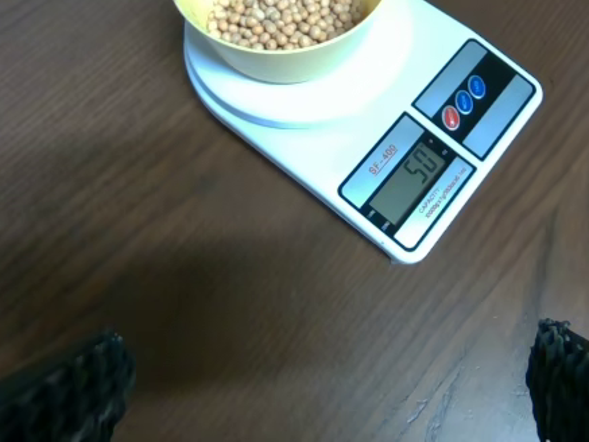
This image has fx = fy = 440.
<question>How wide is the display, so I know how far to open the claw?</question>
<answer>approximately 0.019 metres</answer>
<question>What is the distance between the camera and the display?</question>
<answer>approximately 0.254 metres</answer>
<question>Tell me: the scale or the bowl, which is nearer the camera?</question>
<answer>the bowl</answer>
